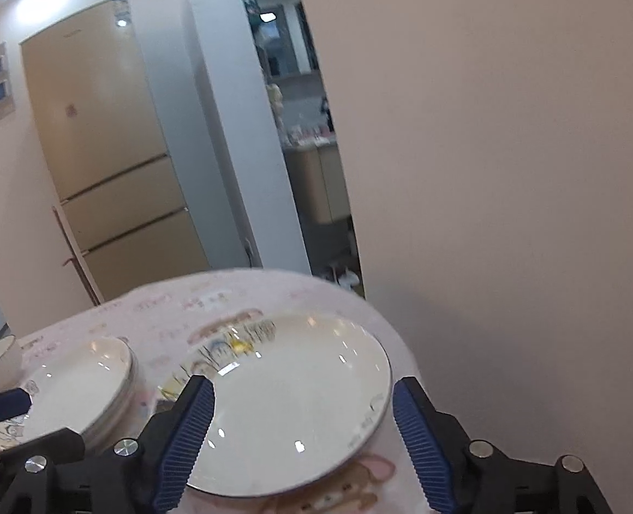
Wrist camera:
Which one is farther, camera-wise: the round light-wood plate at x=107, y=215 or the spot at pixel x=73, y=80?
I can't tell, because I don't see any round light-wood plate.

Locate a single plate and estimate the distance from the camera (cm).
x=298, y=410, 25.8cm

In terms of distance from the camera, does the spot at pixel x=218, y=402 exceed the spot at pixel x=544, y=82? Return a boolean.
true

